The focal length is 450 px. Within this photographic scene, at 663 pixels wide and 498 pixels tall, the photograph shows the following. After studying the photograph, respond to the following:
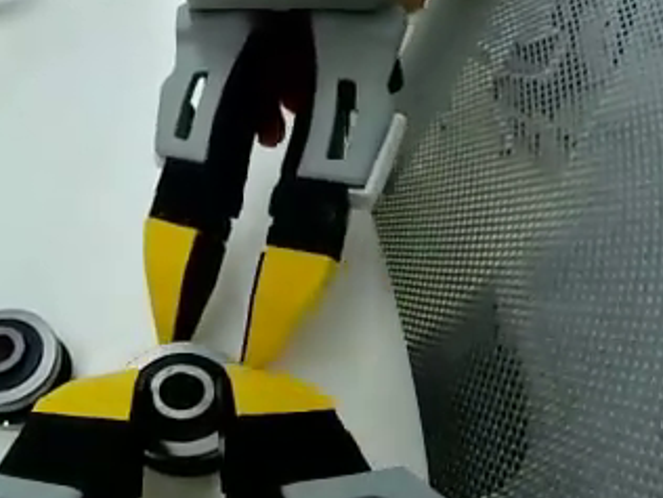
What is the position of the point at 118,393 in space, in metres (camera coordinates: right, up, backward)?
(-0.046, -0.035, -0.090)

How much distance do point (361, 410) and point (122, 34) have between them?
1.618ft

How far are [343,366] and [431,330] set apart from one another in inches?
2.40

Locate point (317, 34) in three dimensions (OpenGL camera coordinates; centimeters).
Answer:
(-0.2, 6.9, -13.4)

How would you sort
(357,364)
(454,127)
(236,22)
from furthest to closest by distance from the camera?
1. (454,127)
2. (357,364)
3. (236,22)

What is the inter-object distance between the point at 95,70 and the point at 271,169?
234 mm

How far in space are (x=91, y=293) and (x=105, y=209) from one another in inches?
2.30

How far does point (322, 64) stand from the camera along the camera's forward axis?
0.134 m

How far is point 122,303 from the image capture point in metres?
0.164

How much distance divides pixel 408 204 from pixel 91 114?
23.0 cm

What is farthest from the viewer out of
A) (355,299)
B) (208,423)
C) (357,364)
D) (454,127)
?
(454,127)

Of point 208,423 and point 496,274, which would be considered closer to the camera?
point 208,423

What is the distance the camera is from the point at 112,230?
0.193 metres

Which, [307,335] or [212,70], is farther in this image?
[307,335]

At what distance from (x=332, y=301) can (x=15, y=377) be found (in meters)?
0.124

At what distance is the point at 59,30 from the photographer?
445 millimetres

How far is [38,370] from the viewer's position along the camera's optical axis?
113mm

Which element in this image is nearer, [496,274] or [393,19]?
[393,19]

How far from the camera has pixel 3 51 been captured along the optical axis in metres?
0.377

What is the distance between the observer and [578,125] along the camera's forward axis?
171 mm

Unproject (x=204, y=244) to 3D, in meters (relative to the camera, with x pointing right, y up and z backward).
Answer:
(-0.042, 0.001, -0.143)

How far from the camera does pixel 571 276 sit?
0.160m

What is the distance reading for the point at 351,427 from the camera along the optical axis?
0.144m
